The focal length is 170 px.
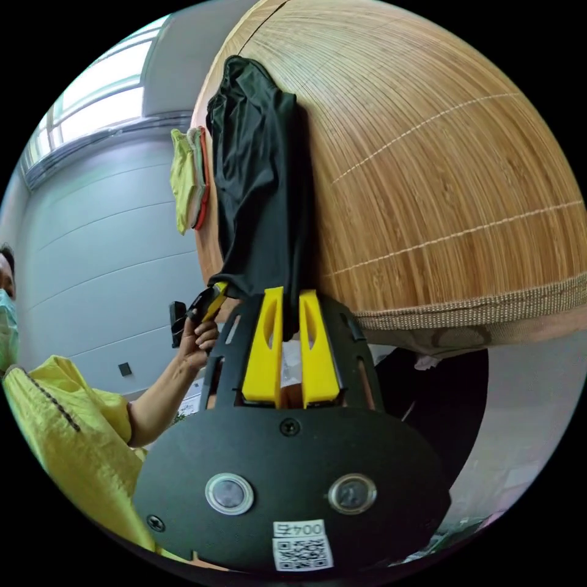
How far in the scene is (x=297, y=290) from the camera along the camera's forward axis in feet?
0.382

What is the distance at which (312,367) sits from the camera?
6.9 cm

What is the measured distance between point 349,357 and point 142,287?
1.420m

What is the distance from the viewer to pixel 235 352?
7.3 cm

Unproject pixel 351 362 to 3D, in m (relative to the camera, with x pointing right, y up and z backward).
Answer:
(0.025, -0.029, -0.069)

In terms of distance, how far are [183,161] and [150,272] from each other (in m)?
0.936

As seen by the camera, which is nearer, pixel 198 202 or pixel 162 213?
pixel 198 202

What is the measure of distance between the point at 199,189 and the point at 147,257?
966 mm

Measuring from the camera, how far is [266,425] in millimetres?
44

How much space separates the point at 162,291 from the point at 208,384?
1346 millimetres

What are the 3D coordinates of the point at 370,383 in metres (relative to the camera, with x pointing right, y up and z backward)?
(0.032, -0.037, -0.062)

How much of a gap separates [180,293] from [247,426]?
135.9cm

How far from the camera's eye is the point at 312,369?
0.068 m

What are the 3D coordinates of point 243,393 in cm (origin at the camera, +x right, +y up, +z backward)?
(-2.0, -3.8, -5.9)

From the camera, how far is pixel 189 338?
30.0cm

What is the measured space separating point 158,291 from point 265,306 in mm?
1338

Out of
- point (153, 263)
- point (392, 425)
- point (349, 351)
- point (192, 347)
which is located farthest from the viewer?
point (153, 263)

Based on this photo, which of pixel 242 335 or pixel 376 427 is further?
pixel 242 335

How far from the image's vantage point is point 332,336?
0.082 meters

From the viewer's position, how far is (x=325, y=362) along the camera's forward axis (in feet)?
0.231

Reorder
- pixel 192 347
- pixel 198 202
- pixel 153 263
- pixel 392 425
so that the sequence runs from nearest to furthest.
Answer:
pixel 392 425
pixel 192 347
pixel 198 202
pixel 153 263

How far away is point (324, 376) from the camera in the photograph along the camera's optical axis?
0.065 meters
